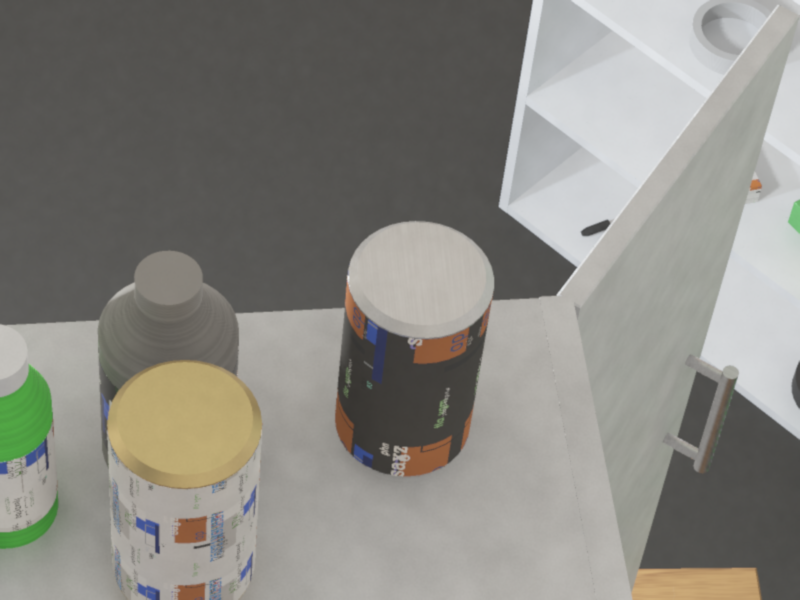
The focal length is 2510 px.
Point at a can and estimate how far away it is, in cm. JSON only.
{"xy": [412, 347], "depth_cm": 111.4}
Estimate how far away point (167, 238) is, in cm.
297.8
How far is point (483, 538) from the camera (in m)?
1.187
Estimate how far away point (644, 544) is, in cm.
186.1
